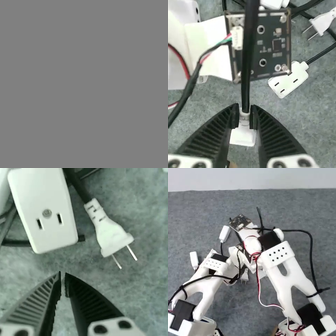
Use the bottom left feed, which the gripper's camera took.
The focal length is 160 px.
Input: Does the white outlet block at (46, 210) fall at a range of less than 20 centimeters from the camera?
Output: yes
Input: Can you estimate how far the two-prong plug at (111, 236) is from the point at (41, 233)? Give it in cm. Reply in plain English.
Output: Somewhere around 5 centimeters.
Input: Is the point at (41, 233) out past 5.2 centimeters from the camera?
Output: yes
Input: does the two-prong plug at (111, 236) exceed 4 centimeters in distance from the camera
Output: yes
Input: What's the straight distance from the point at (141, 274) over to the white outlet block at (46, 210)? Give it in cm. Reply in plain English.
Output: Somewhere around 9 centimeters.
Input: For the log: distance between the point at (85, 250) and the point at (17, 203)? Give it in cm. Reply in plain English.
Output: Estimated: 6 centimeters.
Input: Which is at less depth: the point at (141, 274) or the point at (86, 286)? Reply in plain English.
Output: That's the point at (86, 286).
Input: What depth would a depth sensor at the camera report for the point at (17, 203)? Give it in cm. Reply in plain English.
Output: Approximately 8 centimeters.
